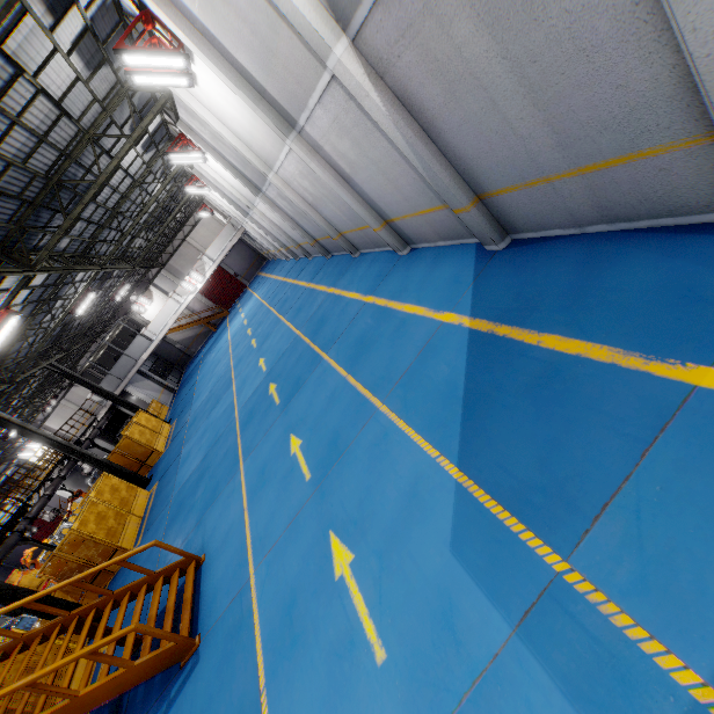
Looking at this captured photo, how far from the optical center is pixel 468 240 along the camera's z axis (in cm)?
787

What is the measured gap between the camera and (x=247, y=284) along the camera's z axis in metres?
43.2

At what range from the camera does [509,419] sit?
452 centimetres

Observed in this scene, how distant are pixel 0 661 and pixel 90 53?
14.4 meters

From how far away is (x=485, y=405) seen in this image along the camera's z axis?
16.2ft

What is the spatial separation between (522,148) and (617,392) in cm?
328

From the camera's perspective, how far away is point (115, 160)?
12.3 metres

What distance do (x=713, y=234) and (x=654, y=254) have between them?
507 mm

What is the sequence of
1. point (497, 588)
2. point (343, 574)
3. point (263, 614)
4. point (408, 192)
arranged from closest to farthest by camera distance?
point (497, 588) < point (343, 574) < point (263, 614) < point (408, 192)

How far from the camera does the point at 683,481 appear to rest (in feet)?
9.64

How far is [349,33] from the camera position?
505 cm

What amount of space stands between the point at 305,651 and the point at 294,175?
38.1 feet

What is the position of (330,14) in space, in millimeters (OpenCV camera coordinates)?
(-353, -4597, 4986)

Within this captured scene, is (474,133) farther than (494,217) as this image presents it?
No

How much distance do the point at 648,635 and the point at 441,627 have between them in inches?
69.8

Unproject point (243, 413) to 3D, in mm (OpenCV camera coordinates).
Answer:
(-4102, 2033, 13379)

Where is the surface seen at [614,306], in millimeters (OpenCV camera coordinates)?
(2985, -585, 4338)

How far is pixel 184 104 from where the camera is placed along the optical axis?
1254 centimetres

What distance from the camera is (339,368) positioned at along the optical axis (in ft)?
30.5

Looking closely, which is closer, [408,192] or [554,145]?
[554,145]

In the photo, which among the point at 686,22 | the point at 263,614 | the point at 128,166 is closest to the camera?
the point at 686,22

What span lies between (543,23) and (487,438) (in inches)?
167

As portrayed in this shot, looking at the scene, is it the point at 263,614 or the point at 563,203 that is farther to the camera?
the point at 263,614
